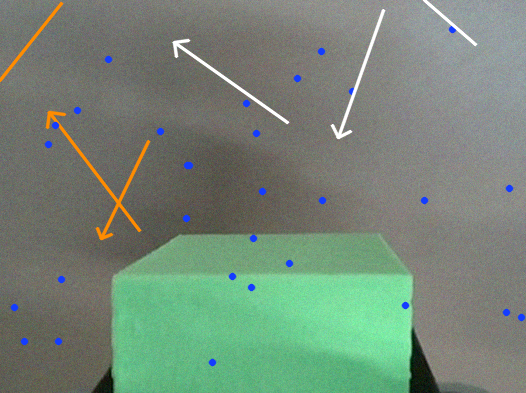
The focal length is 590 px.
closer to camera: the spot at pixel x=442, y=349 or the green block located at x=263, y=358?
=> The green block located at x=263, y=358
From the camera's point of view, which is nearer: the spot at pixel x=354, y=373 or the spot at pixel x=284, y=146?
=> The spot at pixel x=354, y=373
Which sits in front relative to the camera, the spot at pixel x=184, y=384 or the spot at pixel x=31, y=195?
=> The spot at pixel x=184, y=384
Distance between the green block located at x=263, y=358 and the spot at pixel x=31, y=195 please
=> Approximately 243 mm
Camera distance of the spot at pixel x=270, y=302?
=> Approximately 114 mm
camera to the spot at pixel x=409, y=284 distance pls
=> Approximately 112 mm
